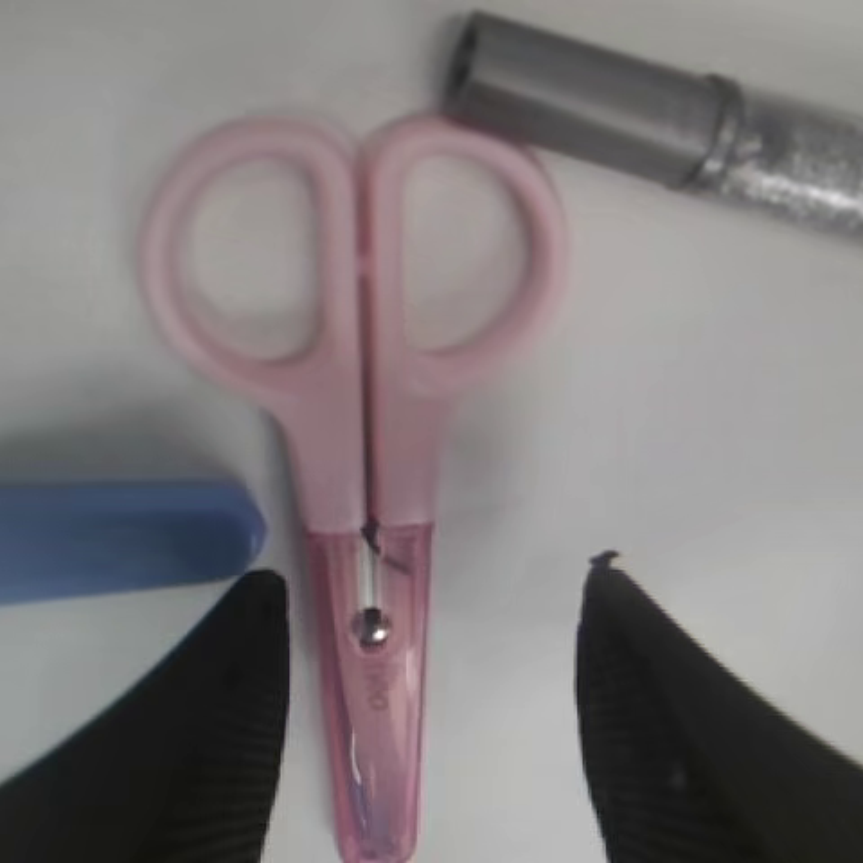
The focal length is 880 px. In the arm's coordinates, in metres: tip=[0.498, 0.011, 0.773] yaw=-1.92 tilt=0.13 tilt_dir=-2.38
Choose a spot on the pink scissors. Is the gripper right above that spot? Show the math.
Pink scissors: at (373, 414)
Going straight down, the gripper lands at: (422, 576)
Offset right in the picture ≈ -0.006 m
Offset up in the picture ≈ 0.026 m
Picture right, in the arm's axes = (cos(yaw), sin(yaw)) = (cos(-1.92), sin(-1.92)) = (-0.342, -0.940)
Picture up, in the arm's axes = (-sin(yaw), cos(yaw)) = (0.940, -0.342)
Move = offset right × picture right + offset up × picture up = -0.006 × (-0.342, -0.940) + 0.026 × (0.940, -0.342) = (0.026, -0.003) m
Target = tip + move = (0.498, 0.011) + (0.026, -0.003) = (0.524, 0.008) m
Distance to move = √(0.026² + (-0.003)²) = 0.026 m
Lined up (within 0.02 m)? 0.026 ≥ 0.02, so no
